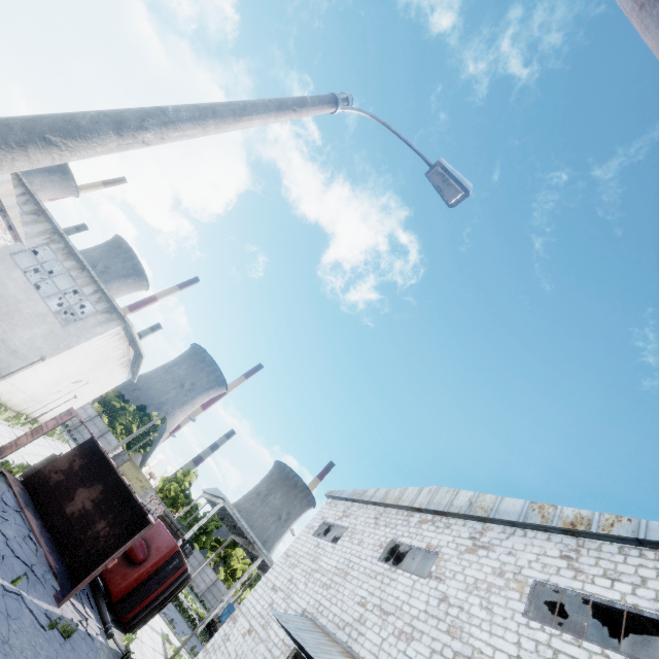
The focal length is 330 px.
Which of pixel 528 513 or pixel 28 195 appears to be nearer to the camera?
pixel 528 513

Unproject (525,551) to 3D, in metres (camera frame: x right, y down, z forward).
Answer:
(5.98, 6.76, 10.04)

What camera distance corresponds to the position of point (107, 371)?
28266mm

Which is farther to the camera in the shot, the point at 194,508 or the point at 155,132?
the point at 194,508

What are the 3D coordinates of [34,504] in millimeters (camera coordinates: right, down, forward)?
(-12478, 7383, 13938)

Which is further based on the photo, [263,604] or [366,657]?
[263,604]

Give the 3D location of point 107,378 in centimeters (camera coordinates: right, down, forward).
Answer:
(-2025, 446, 3006)

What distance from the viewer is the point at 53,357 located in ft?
64.1

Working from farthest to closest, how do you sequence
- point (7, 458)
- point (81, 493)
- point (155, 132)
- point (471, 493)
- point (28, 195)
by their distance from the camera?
point (28, 195)
point (7, 458)
point (81, 493)
point (471, 493)
point (155, 132)

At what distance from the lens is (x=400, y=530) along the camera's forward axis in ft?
47.6

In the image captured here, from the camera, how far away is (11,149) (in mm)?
2689

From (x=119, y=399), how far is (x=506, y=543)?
57.2 metres

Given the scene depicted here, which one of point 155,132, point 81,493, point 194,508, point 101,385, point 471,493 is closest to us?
point 155,132

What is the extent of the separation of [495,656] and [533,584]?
6.80 ft

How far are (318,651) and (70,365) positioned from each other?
2216cm

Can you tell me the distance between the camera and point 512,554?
33.6ft

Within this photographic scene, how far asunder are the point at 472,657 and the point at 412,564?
1138 cm

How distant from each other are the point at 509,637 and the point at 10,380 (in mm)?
25302

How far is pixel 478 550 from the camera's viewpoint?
438 inches

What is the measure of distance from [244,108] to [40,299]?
23.2 metres

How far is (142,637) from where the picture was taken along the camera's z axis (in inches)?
617

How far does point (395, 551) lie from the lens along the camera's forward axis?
1922 cm

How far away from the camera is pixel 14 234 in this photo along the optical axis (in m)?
11.9
